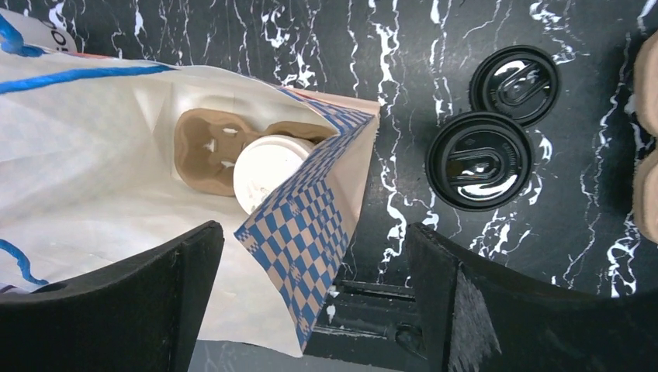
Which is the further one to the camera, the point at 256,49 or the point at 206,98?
the point at 206,98

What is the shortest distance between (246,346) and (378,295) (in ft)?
0.80

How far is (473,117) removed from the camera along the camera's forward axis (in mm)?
284

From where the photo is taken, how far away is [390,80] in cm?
39.0

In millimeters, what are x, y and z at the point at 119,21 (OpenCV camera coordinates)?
(-276, -221, 438)

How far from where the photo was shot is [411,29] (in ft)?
1.22

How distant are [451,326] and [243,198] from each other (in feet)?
0.87

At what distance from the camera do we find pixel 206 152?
1.492 ft

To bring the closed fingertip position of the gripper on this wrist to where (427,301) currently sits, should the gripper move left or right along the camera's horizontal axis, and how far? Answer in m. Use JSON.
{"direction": "right", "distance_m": 0.042}

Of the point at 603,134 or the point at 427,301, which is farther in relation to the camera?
the point at 603,134

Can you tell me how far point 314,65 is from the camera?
0.40m

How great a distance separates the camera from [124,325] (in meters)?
0.08

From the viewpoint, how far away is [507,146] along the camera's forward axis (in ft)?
0.89

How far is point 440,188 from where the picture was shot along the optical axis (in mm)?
302

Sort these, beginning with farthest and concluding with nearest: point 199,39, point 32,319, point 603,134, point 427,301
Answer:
point 199,39, point 603,134, point 427,301, point 32,319

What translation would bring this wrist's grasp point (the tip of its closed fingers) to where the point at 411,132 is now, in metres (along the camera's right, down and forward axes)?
(0.105, -0.085, 0.251)

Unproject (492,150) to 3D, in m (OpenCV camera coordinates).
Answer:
(0.133, -0.032, 0.274)

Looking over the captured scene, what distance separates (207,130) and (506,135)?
0.35 m

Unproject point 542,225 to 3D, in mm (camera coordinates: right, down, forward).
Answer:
(254, 44, 398)

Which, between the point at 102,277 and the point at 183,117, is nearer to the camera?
the point at 102,277

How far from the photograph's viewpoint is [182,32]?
0.42 metres

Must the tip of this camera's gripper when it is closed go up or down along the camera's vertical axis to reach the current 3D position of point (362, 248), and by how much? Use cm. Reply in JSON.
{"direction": "down", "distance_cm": 6.2}

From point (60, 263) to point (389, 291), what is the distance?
0.37 m

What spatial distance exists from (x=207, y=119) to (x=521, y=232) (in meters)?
0.41

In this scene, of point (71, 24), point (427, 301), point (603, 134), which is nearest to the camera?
point (427, 301)

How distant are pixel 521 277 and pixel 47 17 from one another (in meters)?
0.63

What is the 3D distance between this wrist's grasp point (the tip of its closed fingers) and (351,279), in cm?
34.2
